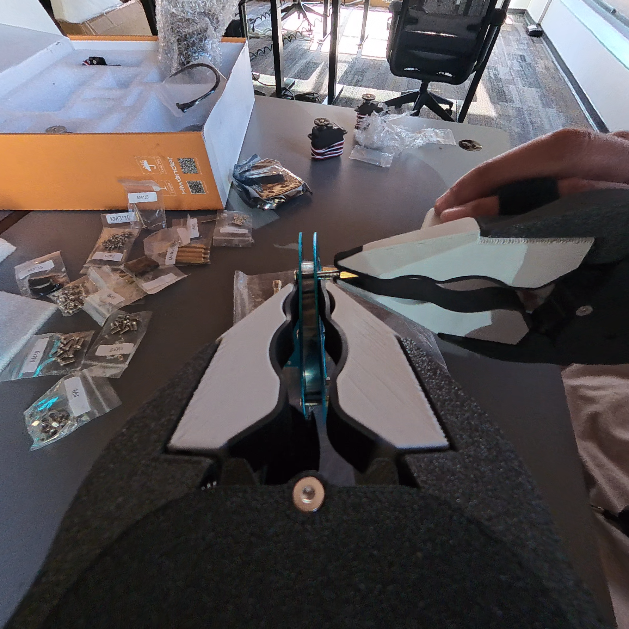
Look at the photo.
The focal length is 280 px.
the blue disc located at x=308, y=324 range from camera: 133 mm.
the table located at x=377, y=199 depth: 364 mm.
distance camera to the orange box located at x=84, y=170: 295 mm.
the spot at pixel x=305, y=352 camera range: 132 mm.
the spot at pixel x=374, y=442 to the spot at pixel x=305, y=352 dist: 69 mm.
